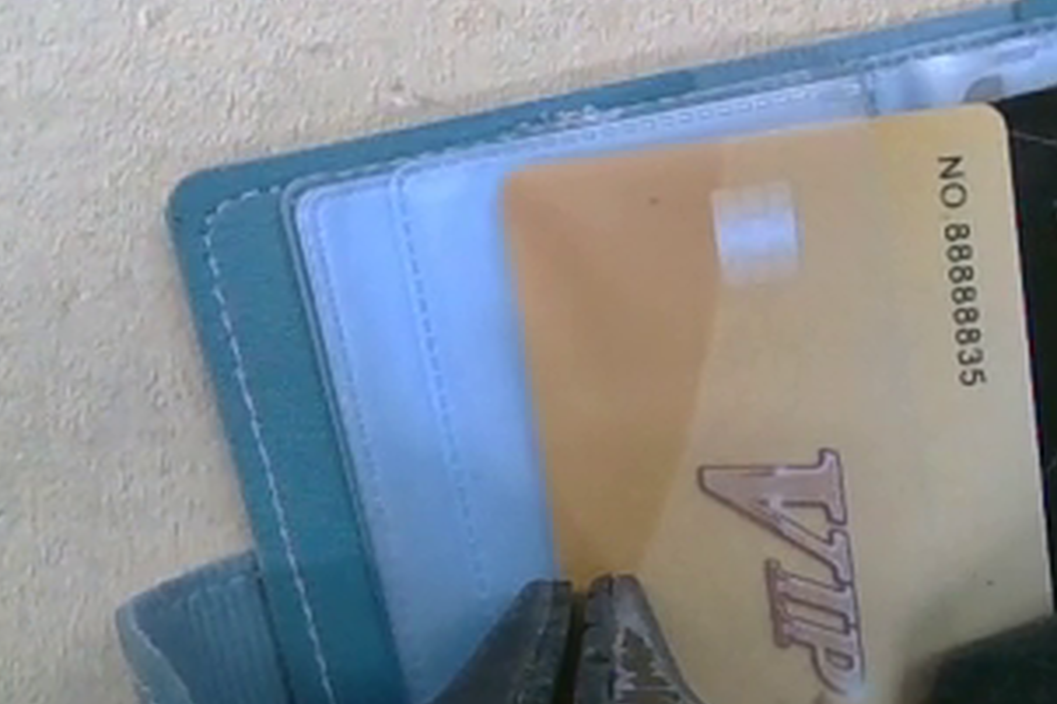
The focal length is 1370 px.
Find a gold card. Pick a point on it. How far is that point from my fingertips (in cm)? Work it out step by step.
Where the fingertips would meet: at (579, 609), depth ~ 14.8 cm
Gold card: at (771, 323), depth ~ 14.7 cm
Forward = object depth - fingertip depth = 14.7 - 14.8 = -0.1 cm
Right of the fingertips ~ 2.1 cm
Down from the fingertips ~ -3.1 cm
Total distance = sqrt(forward**2 + right**2 + down**2) = sqrt((-0.1)**2 + 2.1**2 + (-3.1)**2) = 3.7 cm
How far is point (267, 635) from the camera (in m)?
0.149
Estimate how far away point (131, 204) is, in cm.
14.4
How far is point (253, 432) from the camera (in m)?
0.148
